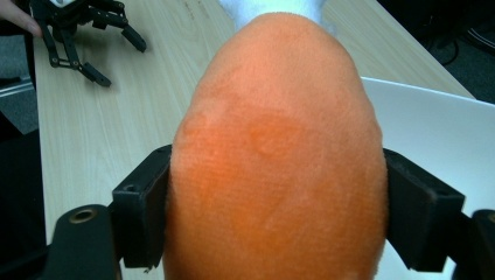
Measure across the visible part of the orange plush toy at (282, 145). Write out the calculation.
Real size ≈ 6.1 cm
Endpoints: (173, 145), (381, 145)
Apparent size = 381 − 173 = 208 px
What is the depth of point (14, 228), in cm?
36.6
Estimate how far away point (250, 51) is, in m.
0.073
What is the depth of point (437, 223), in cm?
6.3
